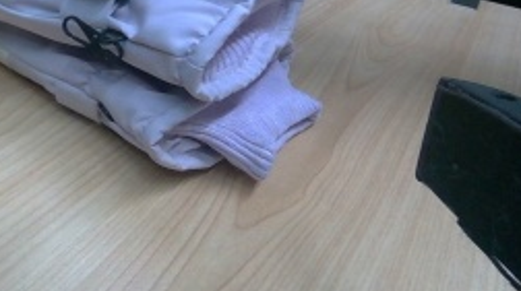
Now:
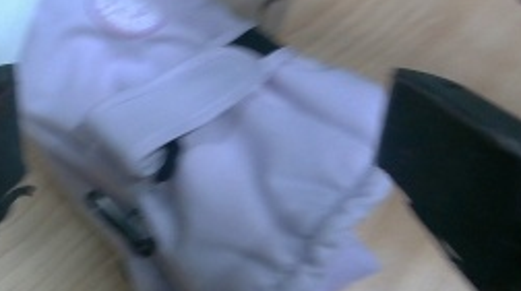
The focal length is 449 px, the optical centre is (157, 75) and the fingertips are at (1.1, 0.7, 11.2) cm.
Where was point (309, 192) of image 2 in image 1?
out of view
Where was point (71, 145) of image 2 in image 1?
[48, 8]
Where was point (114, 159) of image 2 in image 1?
out of view
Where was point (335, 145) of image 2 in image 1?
out of view
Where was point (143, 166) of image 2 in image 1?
out of view
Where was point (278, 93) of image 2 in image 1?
out of view
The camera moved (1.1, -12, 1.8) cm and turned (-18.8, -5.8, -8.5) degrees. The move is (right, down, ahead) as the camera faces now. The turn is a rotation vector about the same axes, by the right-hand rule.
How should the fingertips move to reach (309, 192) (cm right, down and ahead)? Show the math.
Match in image 1: out of view, so can't triangulate
Estimated depth ≈ 13.5 cm
Right of the camera = (x − centre x) × depth ÷ focal length = (309 − 157) × 13.5 ÷ 449 = 4.6 cm
Down from the camera = (y − centre y) × depth ÷ focal length = (192 − 75) × 13.5 ÷ 449 = 3.5 cm
From the fingertips = (right, down, depth) − fingertips = (4.6, 3.5, 13.5) − (1.1, 0.7, 11.2) = (3.5, 2.8, 2.3) cm
Between the fingers? no
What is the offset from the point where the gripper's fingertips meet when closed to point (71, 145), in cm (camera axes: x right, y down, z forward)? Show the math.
Match in image 1: (48, 8)
Lens distortion: small
Corrected for the turn = (48, 8) rotated by (18.8, 5.8, 8.5) degrees = (109, -167)
Shift in y = -167 − 145 = -312 px
Pixels from centre = -167 − 75 = -242 px
Depth = (focal length × move down − pixels from centre × move ahead) ÷ shift = (449 × (-12) − (-242) × 1.8) ÷ (-312) = (-5388 − (-435.6)) ÷ (-312) = -4952.4 ÷ (-312) = 15.9 cm
Right of the camera = (x − centre x) × depth ÷ focal length = (71 − 157) × 15.9 ÷ 449 = -3.0 cm
Down from the camera = (y − centre y) × depth ÷ focal length = (145 − 75) × 15.9 ÷ 449 = 2.5 cm
From the fingertips = (right, down, depth) − fingertips = (-3.0, 2.5, 15.9) − (1.1, 0.7, 11.2) = (-4.1, 1.8, 4.7) cm
Between the fingers? no
